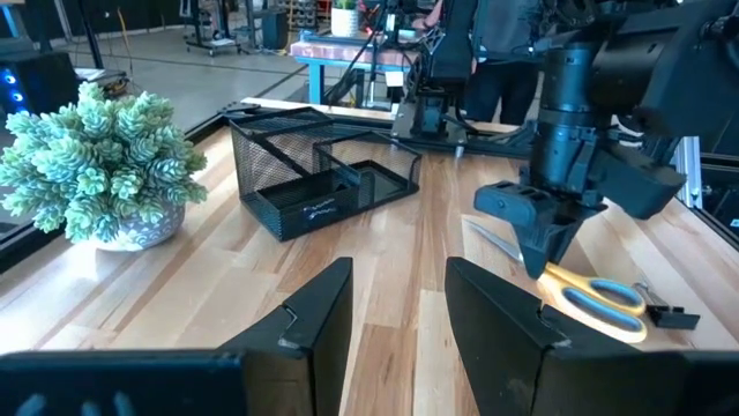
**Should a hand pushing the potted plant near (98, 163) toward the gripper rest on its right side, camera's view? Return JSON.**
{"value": "no"}

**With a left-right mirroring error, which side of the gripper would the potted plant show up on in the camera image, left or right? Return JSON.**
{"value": "right"}

